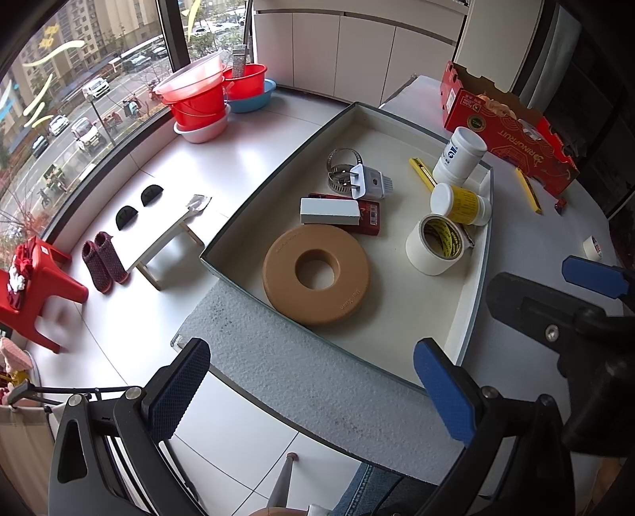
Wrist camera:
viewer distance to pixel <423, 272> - 0.200 meters
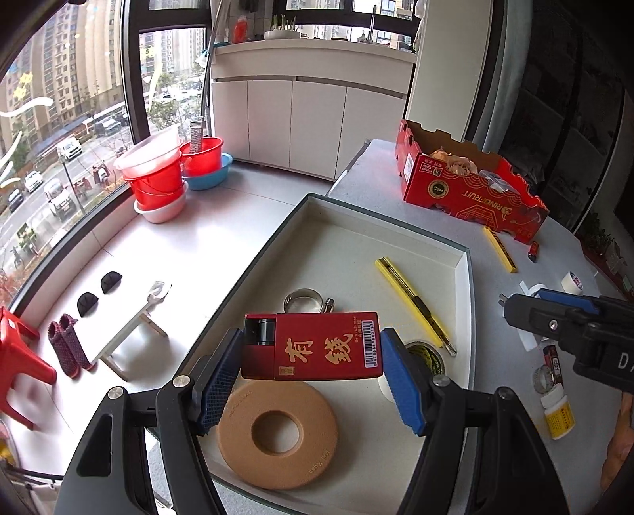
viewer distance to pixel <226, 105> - 1.182 meters
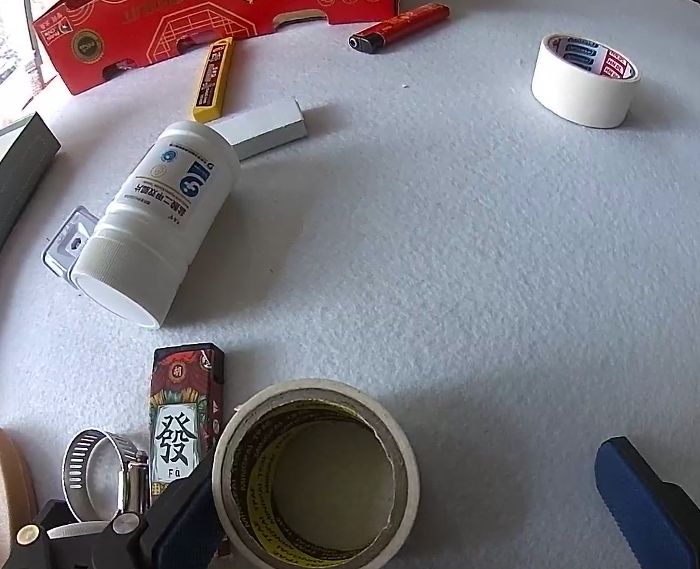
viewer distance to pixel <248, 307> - 0.138 meters
